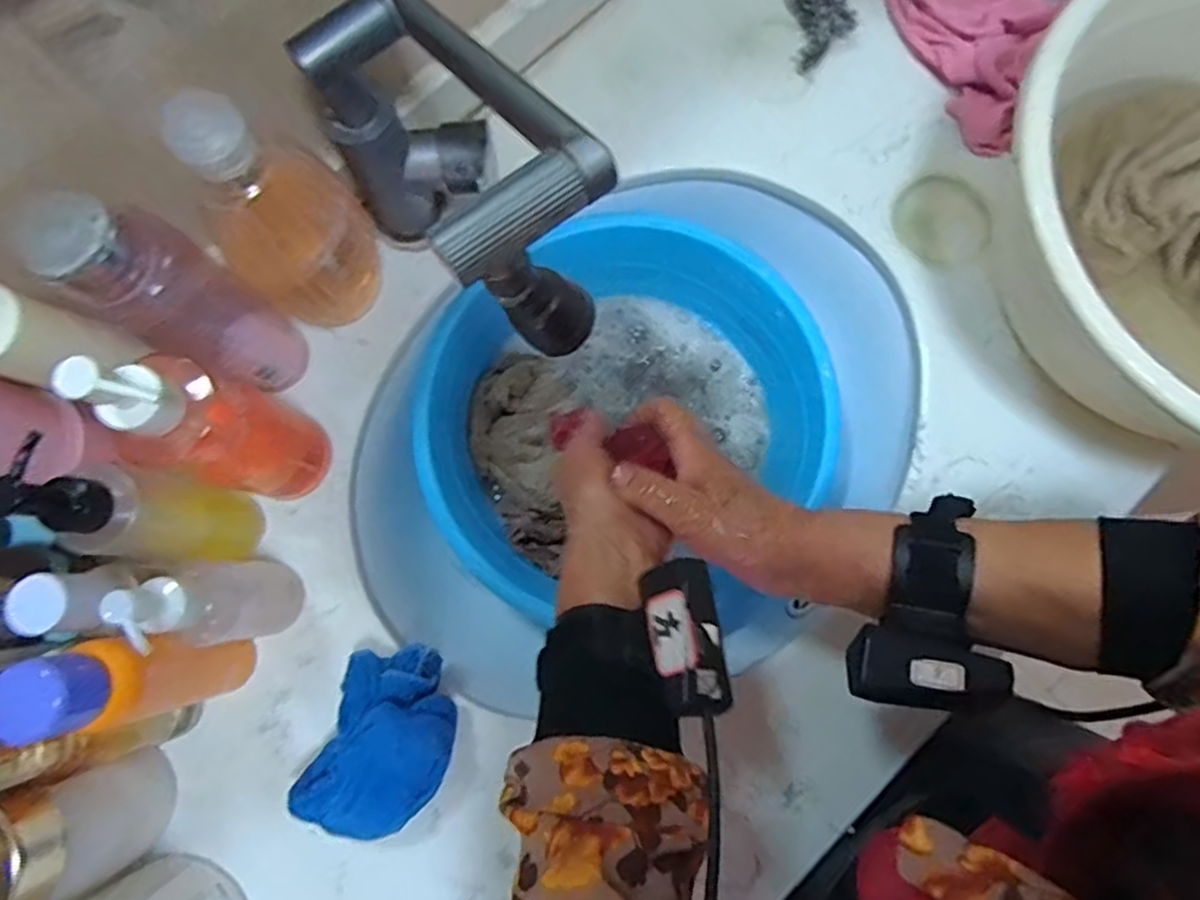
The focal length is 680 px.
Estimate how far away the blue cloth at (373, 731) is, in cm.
41.7
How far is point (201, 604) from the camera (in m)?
0.369
